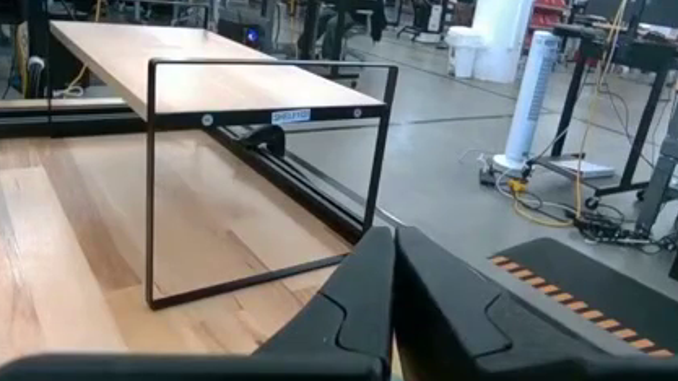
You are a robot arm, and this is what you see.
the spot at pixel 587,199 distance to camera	312 cm
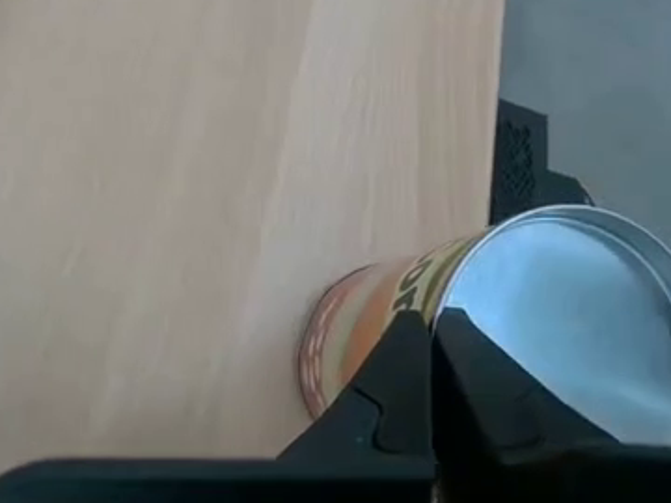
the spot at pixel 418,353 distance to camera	8 cm
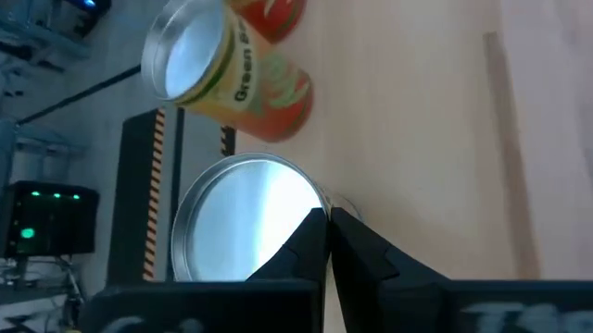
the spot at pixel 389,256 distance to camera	7 cm
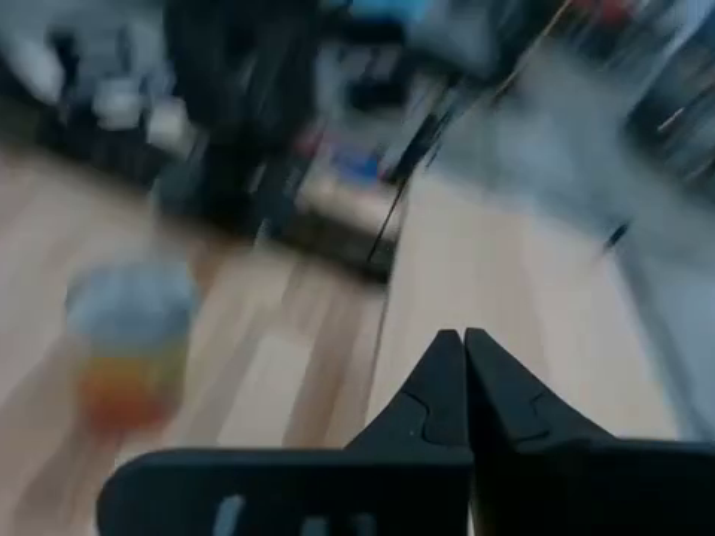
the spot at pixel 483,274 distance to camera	34 cm
